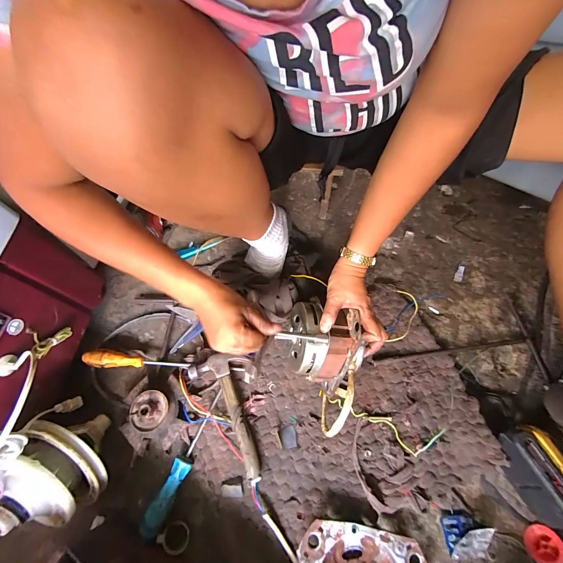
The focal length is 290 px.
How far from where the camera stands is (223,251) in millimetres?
666

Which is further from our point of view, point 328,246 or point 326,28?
point 328,246

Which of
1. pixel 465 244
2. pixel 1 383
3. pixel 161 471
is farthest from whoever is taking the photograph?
pixel 465 244

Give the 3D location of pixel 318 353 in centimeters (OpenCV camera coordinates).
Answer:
(5.4, 10.4, 41.9)

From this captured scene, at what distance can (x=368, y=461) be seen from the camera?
45.3cm

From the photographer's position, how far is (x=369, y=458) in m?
0.46

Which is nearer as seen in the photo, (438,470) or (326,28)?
(326,28)

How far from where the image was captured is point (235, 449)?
465mm

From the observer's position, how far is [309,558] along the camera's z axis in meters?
0.37

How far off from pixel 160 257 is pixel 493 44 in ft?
1.26

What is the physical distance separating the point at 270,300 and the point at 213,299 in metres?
0.14

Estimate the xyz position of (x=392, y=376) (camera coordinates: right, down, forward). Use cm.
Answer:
(19.8, 17.0, 51.8)

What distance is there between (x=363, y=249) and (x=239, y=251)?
1.079ft

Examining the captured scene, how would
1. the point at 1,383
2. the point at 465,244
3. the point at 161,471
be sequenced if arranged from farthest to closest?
the point at 465,244 → the point at 161,471 → the point at 1,383

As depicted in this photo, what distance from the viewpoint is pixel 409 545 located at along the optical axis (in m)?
0.39

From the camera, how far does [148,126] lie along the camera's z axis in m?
0.17

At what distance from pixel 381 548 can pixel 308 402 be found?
0.21m

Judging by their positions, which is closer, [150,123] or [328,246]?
[150,123]

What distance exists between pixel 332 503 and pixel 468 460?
0.21 m

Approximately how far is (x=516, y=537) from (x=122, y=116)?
66.7cm

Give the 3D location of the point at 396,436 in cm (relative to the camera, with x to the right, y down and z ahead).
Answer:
(18.6, 25.0, 46.6)

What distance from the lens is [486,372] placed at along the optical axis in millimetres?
528

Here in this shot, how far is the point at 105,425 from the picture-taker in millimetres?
486
